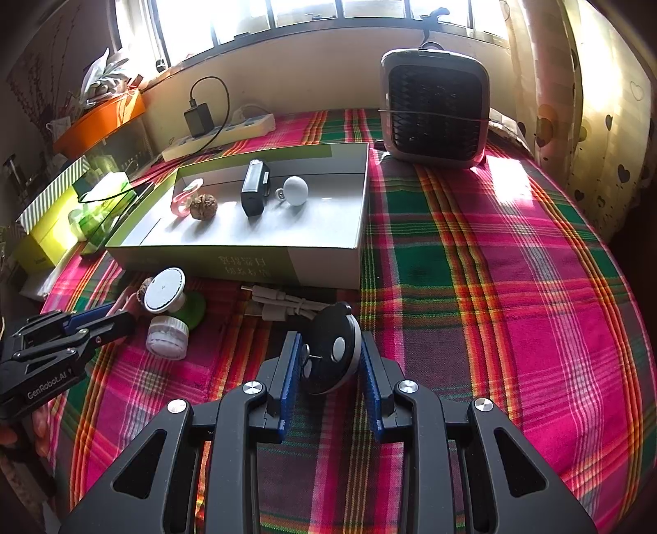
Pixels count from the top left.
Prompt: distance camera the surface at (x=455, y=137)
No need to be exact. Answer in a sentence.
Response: Its depth is about 20 cm.

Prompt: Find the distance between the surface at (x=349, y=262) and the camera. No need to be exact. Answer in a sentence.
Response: Its depth is about 14 cm.

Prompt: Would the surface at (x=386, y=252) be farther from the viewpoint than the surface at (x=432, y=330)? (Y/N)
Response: Y

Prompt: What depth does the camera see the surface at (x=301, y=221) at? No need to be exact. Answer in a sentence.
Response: I'd estimate 20 cm.

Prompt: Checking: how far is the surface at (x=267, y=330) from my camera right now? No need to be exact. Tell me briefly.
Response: Around 14 cm.

